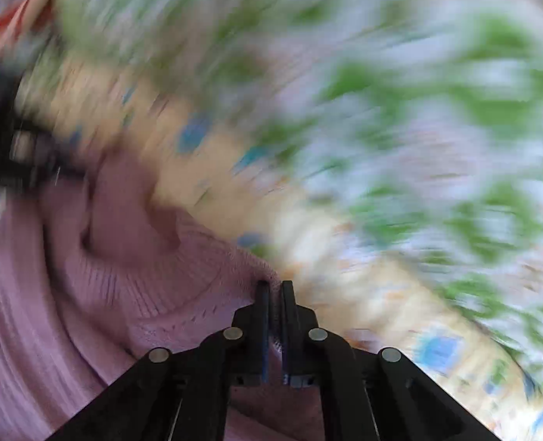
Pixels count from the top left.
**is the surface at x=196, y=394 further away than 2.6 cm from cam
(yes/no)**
yes

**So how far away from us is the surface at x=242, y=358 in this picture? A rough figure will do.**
around 8 cm

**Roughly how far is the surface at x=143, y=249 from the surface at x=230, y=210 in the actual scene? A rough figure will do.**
around 7 cm

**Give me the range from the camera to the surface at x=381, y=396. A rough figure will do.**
around 5 cm

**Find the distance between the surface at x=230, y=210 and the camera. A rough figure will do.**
around 15 cm

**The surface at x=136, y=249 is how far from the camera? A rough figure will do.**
around 15 cm

